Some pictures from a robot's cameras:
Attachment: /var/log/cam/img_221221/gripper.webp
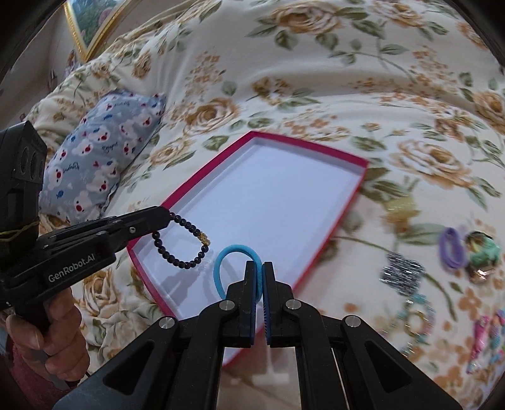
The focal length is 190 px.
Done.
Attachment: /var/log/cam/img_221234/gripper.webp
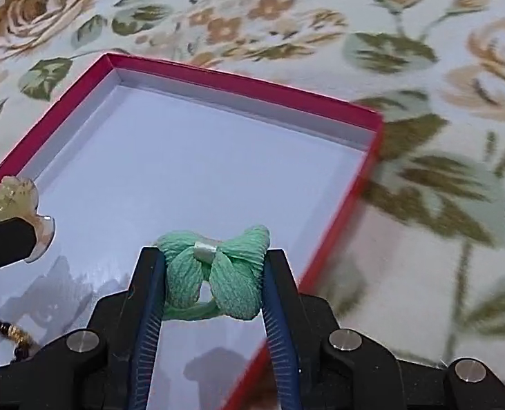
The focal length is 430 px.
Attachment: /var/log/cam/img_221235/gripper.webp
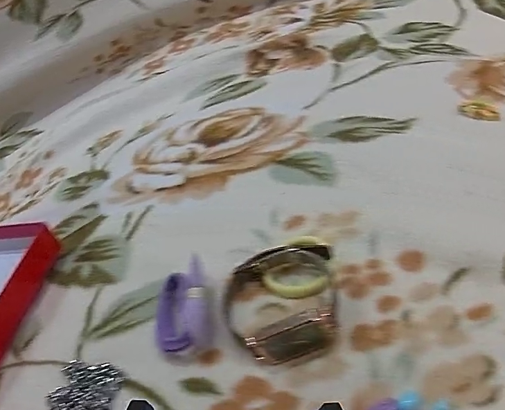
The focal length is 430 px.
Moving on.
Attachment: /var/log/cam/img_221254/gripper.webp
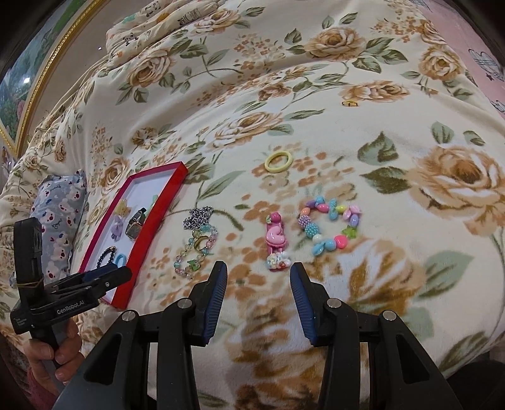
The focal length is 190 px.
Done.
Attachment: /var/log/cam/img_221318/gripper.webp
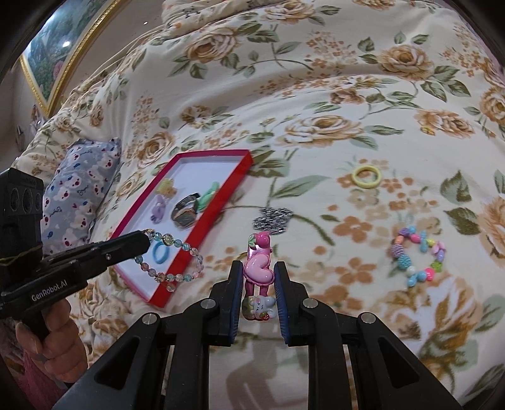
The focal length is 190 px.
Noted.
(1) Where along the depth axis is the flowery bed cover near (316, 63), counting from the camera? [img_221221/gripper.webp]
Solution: roughly 0.349 metres
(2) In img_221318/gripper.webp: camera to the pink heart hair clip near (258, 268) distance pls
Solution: roughly 0.117 metres
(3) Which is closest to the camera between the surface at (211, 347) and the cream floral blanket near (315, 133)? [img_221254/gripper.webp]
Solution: the surface at (211, 347)
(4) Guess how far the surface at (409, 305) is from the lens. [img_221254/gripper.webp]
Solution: roughly 0.099 metres
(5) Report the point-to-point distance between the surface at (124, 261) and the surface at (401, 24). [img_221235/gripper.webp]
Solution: roughly 0.376 metres
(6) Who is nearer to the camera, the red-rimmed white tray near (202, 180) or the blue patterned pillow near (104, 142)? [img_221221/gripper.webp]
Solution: the red-rimmed white tray
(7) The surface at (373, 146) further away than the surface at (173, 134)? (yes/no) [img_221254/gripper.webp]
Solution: no
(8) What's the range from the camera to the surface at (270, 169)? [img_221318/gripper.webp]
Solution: roughly 0.314 metres
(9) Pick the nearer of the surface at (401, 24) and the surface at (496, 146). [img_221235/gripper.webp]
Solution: the surface at (496, 146)
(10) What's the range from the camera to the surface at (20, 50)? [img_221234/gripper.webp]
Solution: roughly 0.431 metres
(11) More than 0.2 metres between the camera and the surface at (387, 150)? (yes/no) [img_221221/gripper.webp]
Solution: yes
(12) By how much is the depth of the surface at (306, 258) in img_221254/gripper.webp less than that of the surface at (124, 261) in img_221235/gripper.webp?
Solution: 0.117 metres
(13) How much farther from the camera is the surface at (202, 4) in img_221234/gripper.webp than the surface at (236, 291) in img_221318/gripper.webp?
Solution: 0.263 metres
